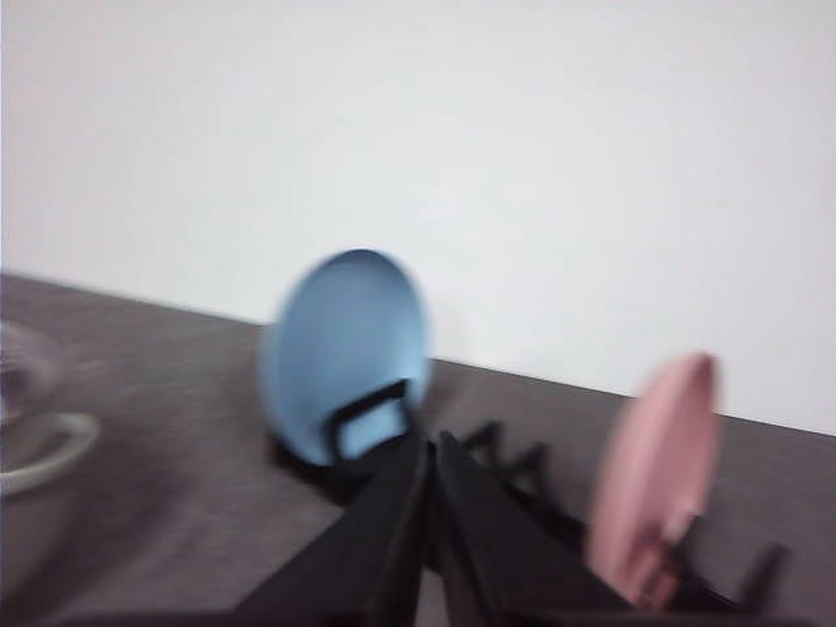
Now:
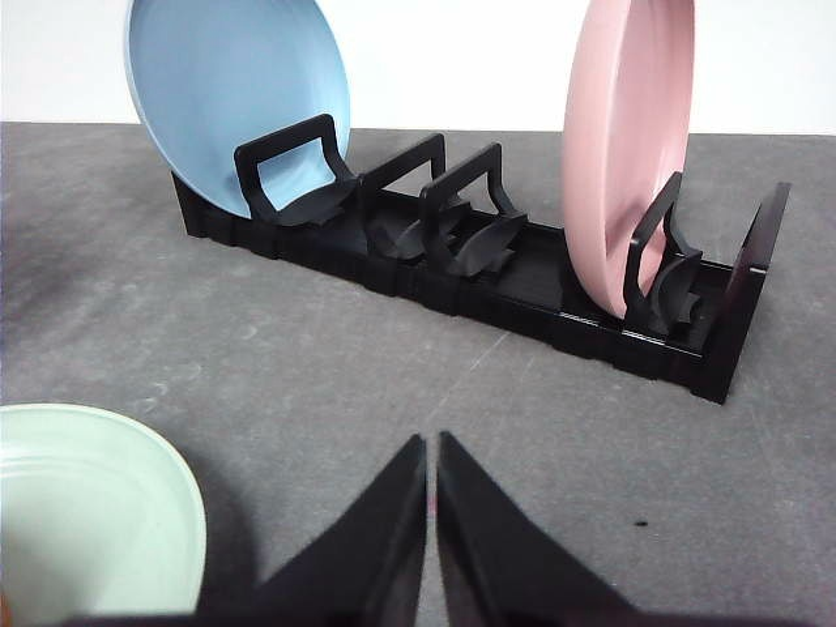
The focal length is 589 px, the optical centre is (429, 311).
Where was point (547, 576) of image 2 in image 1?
on the gripper
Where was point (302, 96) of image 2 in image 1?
[387, 360]
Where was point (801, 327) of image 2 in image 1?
out of view
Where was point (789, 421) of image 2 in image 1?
out of view
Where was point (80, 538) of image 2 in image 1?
out of view
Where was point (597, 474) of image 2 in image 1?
out of view
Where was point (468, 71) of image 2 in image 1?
[530, 331]
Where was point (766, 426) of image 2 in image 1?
out of view
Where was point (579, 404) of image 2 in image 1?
out of view
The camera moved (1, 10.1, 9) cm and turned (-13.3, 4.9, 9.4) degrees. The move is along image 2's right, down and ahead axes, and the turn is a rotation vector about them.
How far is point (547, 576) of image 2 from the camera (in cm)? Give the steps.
Match in image 1: it moves with the camera, so can't triangulate
Depth ≈ 7.3 cm
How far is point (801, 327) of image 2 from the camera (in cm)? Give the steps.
Match in image 1: out of view, so can't triangulate
Depth ≈ 35.9 cm
